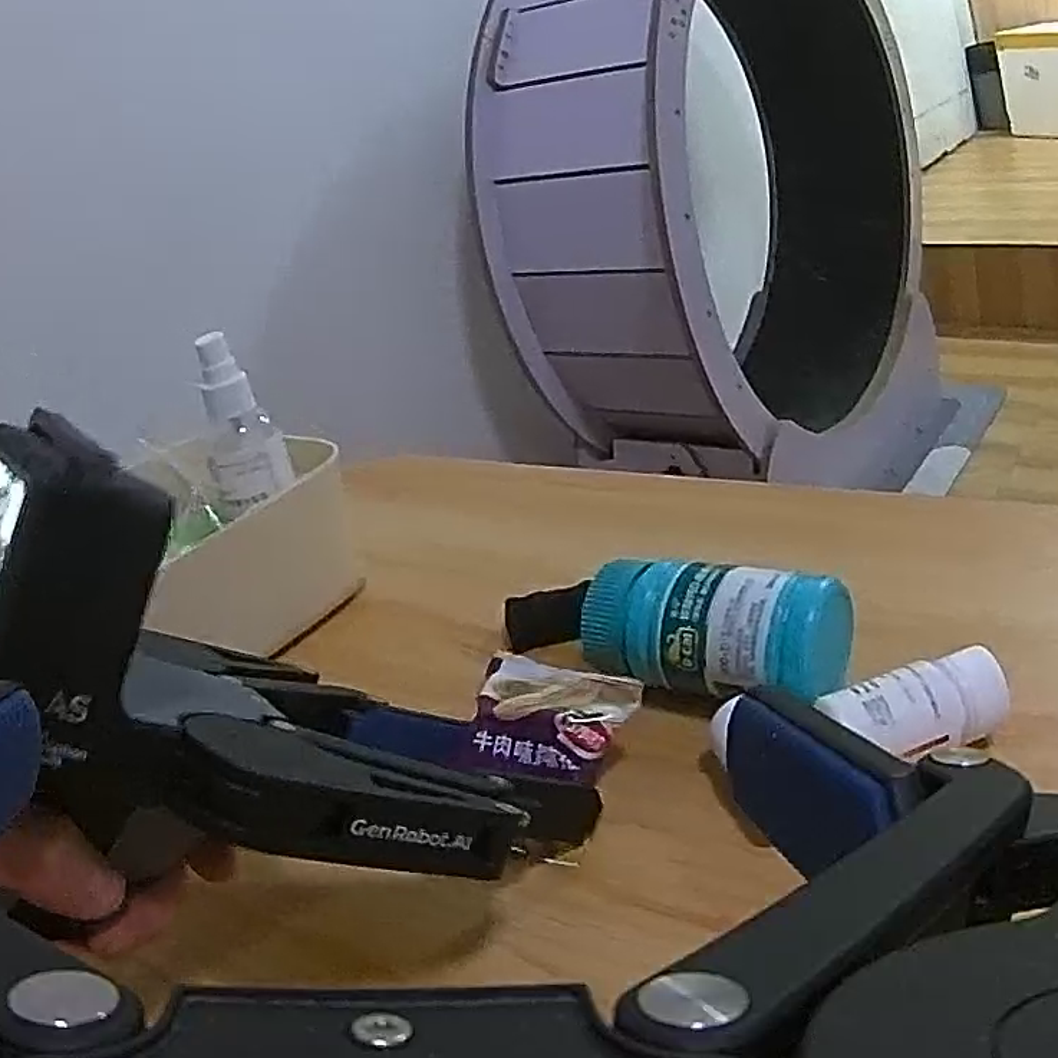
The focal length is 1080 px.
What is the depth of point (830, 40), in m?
1.52
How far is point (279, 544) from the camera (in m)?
0.47
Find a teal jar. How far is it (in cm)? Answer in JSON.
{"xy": [682, 626], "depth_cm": 34.8}
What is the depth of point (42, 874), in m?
0.24
